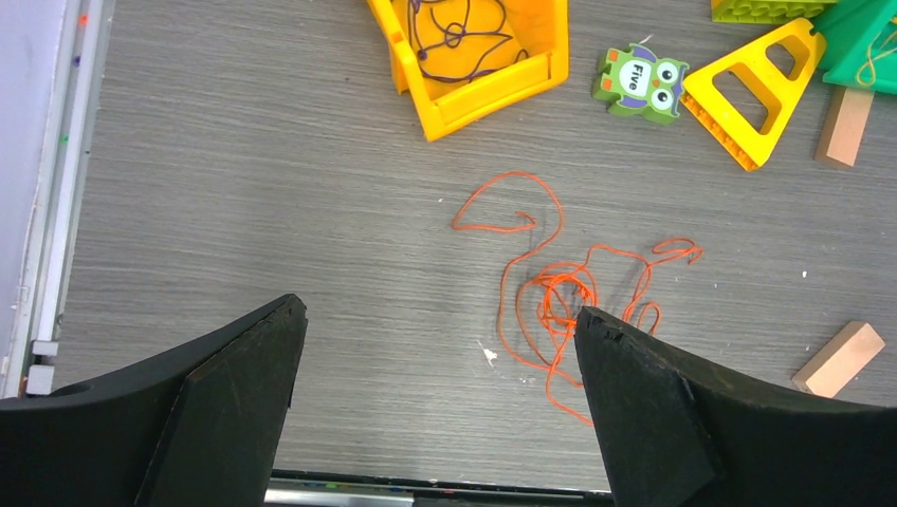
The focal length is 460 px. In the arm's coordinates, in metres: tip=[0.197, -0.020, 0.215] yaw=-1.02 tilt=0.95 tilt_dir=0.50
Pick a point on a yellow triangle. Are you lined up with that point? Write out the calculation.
Yellow triangle: pixel (776, 89)
Where the gripper would land, going straight down: (424, 299)
Offset right in the picture ≈ 0.292 m
Offset up in the picture ≈ 0.173 m
Picture right, in the arm's axes = (cos(yaw), sin(yaw)) = (cos(-1.02), sin(-1.02)) = (0.523, -0.852)
Picture up, in the arm's axes = (-sin(yaw), cos(yaw)) = (0.852, 0.523)
Move = offset right × picture right + offset up × picture up = 0.292 × (0.523, -0.852) + 0.173 × (0.852, 0.523) = (0.300, -0.158) m
Goal = tip + move = (0.197, -0.020) + (0.300, -0.158) = (0.497, -0.178) m
Distance to move = √(0.300² + (-0.158)²) = 0.339 m
Lined up (within 0.02 m)? 0.339 ≥ 0.02, so no
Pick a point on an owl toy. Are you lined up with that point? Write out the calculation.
Owl toy: pixel (640, 78)
Where the gripper would land, going straight down: (424, 299)
Offset right in the picture ≈ 0.172 m
Offset up in the picture ≈ 0.176 m
Picture right, in the arm's axes = (cos(yaw), sin(yaw)) = (cos(-1.02), sin(-1.02)) = (0.523, -0.852)
Picture up, in the arm's axes = (-sin(yaw), cos(yaw)) = (0.852, 0.523)
Move = offset right × picture right + offset up × picture up = 0.172 × (0.523, -0.852) + 0.176 × (0.852, 0.523) = (0.240, -0.054) m
Goal = tip + move = (0.197, -0.020) + (0.240, -0.054) = (0.437, -0.074) m
Distance to move = √(0.240² + (-0.054)²) = 0.246 m
Lined up (within 0.02 m)? 0.246 ≥ 0.02, so no
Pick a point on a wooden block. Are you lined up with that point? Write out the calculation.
Wooden block: pixel (855, 345)
Where the gripper would land, going straight down: (424, 299)
Offset right in the picture ≈ 0.350 m
Offset up in the picture ≈ -0.039 m
Picture right, in the arm's axes = (cos(yaw), sin(yaw)) = (cos(-1.02), sin(-1.02)) = (0.523, -0.852)
Picture up, in the arm's axes = (-sin(yaw), cos(yaw)) = (0.852, 0.523)
Move = offset right × picture right + offset up × picture up = 0.350 × (0.523, -0.852) + (-0.039) × (0.852, 0.523) = (0.150, -0.319) m
Goal = tip + move = (0.197, -0.020) + (0.150, -0.319) = (0.347, -0.339) m
Distance to move = √(0.150² + (-0.319)²) = 0.353 m
Lined up (within 0.02 m)? 0.353 ≥ 0.02, so no
